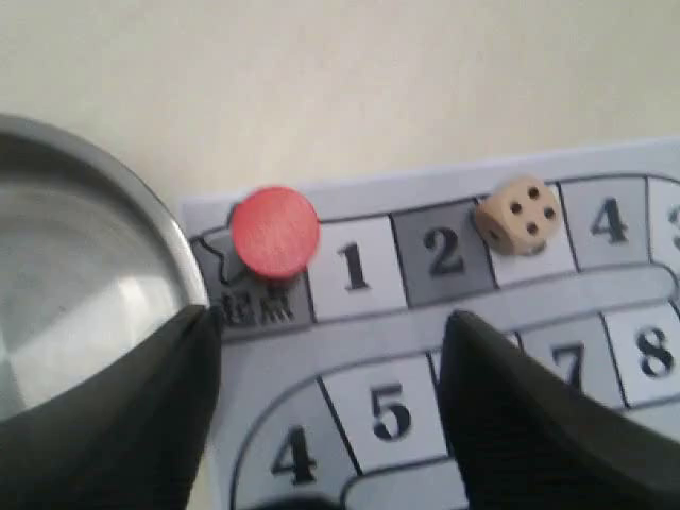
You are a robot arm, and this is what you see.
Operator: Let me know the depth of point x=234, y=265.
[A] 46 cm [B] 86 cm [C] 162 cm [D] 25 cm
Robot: D
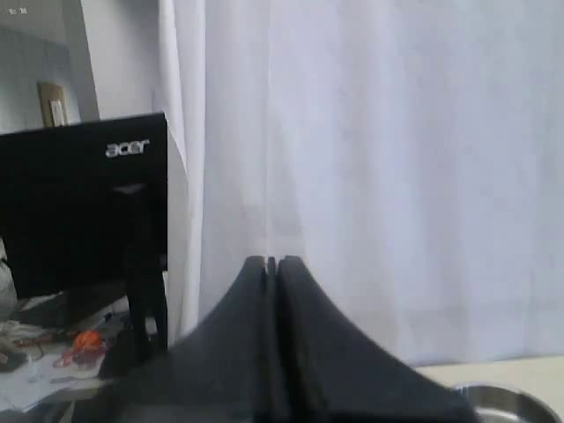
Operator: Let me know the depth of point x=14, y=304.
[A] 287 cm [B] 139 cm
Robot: B
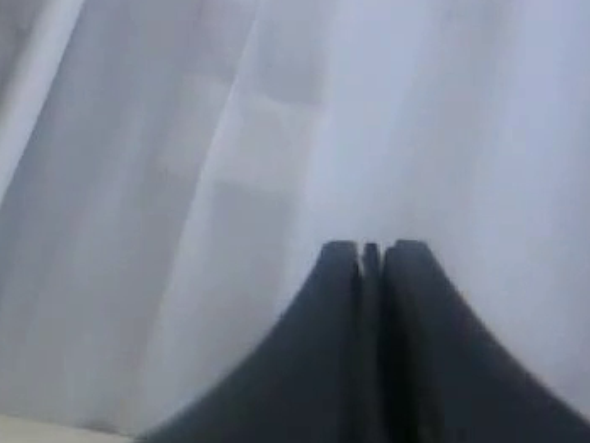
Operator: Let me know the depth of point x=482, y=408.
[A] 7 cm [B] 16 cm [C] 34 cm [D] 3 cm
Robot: A
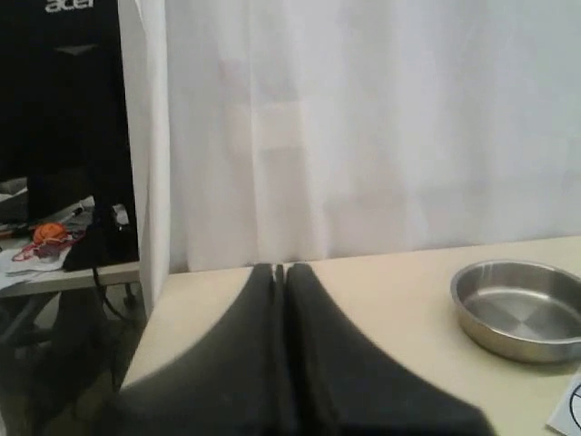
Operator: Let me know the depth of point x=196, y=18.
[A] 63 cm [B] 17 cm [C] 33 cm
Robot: A
